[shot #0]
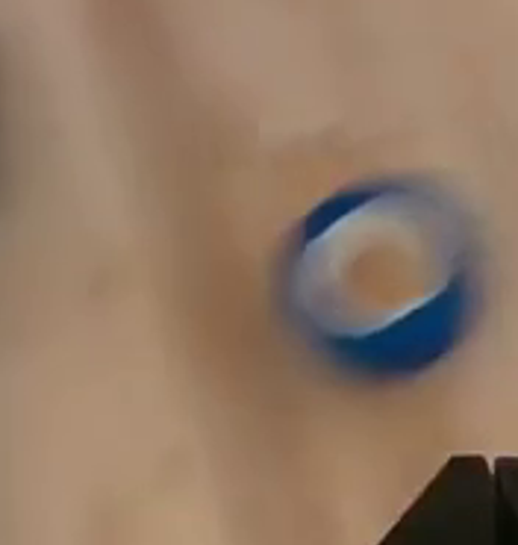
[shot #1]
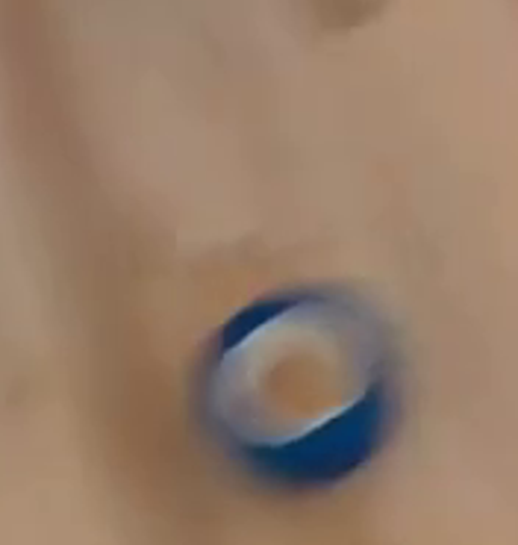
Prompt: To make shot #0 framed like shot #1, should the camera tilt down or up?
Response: up

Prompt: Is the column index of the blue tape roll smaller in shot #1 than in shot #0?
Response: yes

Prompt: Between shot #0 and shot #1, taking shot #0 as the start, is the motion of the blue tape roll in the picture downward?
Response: yes

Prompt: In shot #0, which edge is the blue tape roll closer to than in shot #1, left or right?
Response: right

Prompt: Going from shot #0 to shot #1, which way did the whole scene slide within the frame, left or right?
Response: left

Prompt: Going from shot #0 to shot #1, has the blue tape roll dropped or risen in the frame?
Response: dropped

